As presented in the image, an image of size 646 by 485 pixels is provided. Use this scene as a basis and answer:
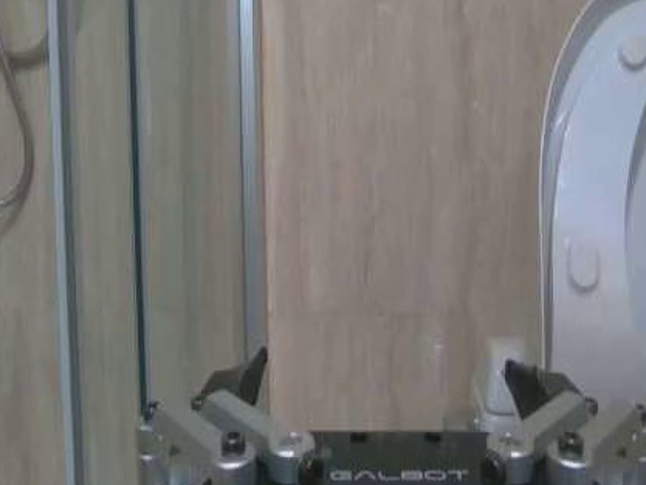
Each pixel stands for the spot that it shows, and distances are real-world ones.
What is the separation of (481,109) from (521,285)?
235 mm

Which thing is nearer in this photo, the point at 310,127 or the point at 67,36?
the point at 67,36

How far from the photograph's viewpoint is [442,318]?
0.839 meters

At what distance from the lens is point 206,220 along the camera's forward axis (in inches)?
29.72

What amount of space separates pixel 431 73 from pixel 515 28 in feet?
0.505

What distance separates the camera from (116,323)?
488mm

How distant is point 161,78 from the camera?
22.17 inches

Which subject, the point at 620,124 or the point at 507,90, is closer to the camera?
the point at 620,124

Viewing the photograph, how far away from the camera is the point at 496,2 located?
0.823 m

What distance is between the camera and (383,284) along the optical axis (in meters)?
0.851

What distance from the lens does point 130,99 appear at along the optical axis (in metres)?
0.495

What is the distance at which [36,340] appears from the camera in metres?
0.977

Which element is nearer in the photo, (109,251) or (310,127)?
(109,251)

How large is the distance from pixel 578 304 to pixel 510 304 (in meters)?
0.343

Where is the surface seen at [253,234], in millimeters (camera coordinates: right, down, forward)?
(-117, -10, 854)

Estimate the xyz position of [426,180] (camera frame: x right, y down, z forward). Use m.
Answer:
(0.175, -0.079, 0.842)

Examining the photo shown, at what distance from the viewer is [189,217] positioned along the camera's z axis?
2.244 feet

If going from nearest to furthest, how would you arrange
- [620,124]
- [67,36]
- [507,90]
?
[67,36], [620,124], [507,90]

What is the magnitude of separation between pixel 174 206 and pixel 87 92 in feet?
0.553

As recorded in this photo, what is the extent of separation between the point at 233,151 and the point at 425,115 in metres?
0.325

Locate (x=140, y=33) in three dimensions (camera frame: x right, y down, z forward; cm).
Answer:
(-18.2, -15.7, 51.1)

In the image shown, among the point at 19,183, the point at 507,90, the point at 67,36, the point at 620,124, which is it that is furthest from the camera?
the point at 19,183

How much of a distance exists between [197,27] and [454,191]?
44.7 cm
